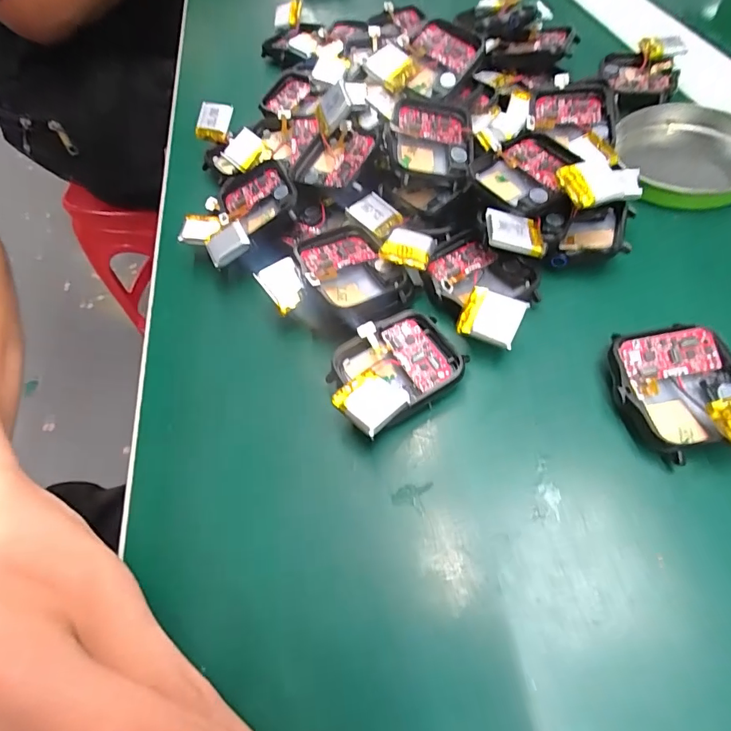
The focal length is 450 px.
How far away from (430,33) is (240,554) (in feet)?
0.821

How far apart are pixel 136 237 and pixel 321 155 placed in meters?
0.709

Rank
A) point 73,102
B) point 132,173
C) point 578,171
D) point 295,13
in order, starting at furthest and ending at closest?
point 132,173
point 73,102
point 295,13
point 578,171

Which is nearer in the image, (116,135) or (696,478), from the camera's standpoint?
(696,478)

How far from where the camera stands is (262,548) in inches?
5.89

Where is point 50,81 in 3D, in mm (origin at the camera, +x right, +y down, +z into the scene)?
(-334, -302, 473)

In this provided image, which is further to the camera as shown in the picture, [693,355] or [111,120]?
[111,120]

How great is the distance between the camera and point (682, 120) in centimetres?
22.8

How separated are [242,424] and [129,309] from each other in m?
1.002

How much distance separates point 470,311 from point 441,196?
6.3 cm

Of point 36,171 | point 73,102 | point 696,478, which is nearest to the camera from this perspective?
point 696,478

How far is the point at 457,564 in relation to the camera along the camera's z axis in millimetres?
137

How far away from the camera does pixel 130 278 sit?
1305mm

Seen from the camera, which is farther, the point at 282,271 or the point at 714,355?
the point at 282,271

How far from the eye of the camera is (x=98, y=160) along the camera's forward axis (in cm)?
55.9

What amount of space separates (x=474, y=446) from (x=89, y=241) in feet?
3.054

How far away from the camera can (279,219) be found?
0.208 meters

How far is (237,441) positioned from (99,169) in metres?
0.570

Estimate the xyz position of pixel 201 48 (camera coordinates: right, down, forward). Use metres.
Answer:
(-0.223, -0.430, 0.605)

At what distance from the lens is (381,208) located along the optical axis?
0.661 feet

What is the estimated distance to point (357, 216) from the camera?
199 mm

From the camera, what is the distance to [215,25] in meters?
0.557

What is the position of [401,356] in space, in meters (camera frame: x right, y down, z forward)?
(0.014, -0.003, 0.170)
